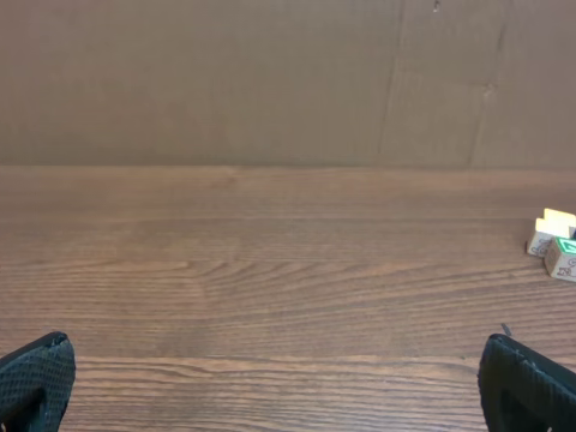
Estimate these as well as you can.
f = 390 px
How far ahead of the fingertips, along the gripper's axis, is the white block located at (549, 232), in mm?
282 millimetres

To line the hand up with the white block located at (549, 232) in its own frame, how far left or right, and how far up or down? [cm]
Right: 28.6 centimetres and down: 11.7 centimetres

